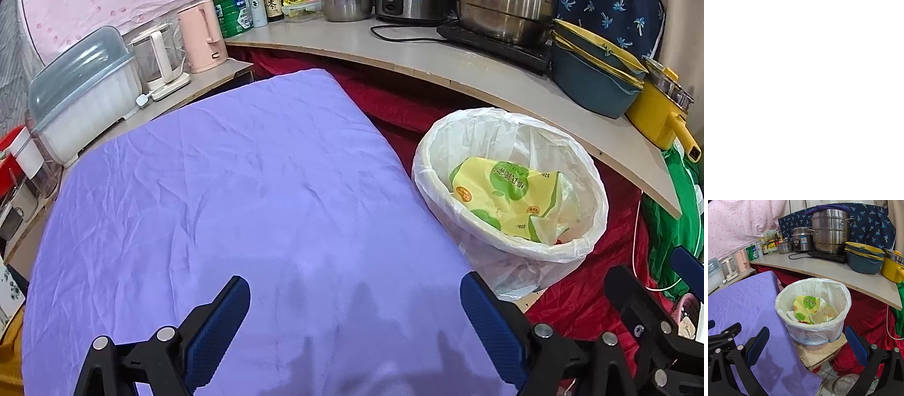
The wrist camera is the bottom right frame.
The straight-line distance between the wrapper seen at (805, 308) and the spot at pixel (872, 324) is 450mm.
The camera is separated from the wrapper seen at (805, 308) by 325mm.
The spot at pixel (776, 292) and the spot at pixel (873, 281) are 457mm apart.
